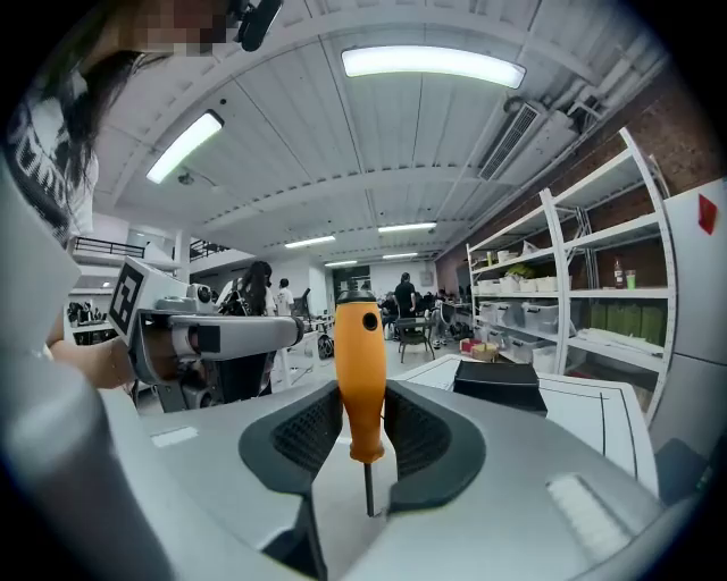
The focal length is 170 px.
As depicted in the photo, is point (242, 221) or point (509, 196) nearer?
point (509, 196)

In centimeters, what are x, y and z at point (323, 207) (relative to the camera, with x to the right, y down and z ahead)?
(-75.2, -164.0, 298.7)

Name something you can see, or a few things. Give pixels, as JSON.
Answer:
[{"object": "orange screwdriver", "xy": [361, 364]}]

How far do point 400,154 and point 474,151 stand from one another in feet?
3.008

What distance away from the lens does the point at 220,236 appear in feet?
10.864

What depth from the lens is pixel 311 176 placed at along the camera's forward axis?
84.06 inches

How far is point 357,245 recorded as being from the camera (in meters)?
5.171

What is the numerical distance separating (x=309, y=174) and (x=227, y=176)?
45.63 inches

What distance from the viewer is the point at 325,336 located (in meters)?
3.192

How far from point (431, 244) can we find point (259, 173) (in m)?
4.815

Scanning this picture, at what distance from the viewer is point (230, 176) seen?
1.718 meters

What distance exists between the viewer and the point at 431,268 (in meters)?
5.265

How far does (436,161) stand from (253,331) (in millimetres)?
2850

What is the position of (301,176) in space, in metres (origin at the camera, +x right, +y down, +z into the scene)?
(-0.881, -1.687, 2.099)

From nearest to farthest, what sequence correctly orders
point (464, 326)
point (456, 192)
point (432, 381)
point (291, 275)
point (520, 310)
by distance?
point (432, 381)
point (520, 310)
point (456, 192)
point (464, 326)
point (291, 275)

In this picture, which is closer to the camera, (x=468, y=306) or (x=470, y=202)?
(x=470, y=202)

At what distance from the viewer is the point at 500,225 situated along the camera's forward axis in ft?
8.819

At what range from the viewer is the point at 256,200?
2.420 meters
